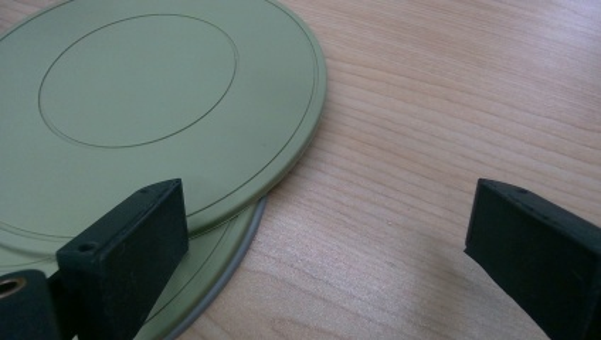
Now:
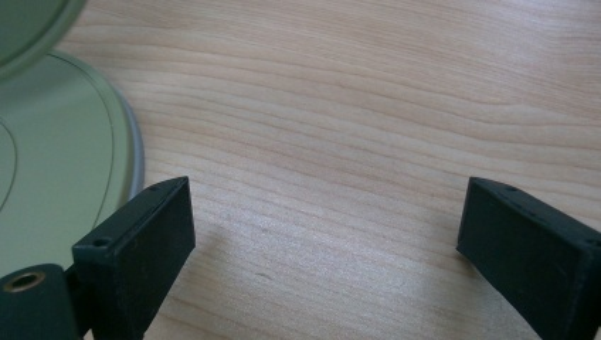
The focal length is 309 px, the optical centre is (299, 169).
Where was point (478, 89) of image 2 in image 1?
[582, 117]
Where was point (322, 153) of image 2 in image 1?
[437, 159]
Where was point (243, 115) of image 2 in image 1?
[359, 116]
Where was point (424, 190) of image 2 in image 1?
hidden
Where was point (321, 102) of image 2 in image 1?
[432, 113]
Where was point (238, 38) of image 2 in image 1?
[349, 47]
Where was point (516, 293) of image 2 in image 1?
on the gripper
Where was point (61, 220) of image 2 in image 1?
[209, 191]
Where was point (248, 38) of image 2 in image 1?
[358, 48]
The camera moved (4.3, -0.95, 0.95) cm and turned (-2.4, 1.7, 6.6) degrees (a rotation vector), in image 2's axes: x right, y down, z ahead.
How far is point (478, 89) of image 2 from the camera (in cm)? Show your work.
In image 1: (582, 117)
Lens distortion: small
Corrected for the turn = (582, 117) rotated by (2.4, -1.7, -6.6) degrees = (560, 74)
Disparity in x = 560 - 478 = 82 px
Pixels from centre = 560 - 299 = 261 px
Depth = (focal length * move right - pixels from centre * move ahead) / disparity = (309 * 4.3 - 261 * 0.95) / 82 = (1328.7 - 247.95) / 82 = 1080.75 / 82 = 13.2 cm
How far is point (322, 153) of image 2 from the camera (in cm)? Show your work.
In image 1: (437, 159)
Lens distortion: small
Corrected for the turn = (437, 159) rotated by (2.4, -1.7, -6.6) degrees = (424, 131)
Disparity in x = 424 - 322 = 102 px
Pixels from centre = 424 - 299 = 125 px
Depth = (focal length * move right - pixels from centre * move ahead) / disparity = (309 * 4.3 - 125 * 0.95) / 102 = (1328.7 - 118.75) / 102 = 1209.95 / 102 = 11.9 cm
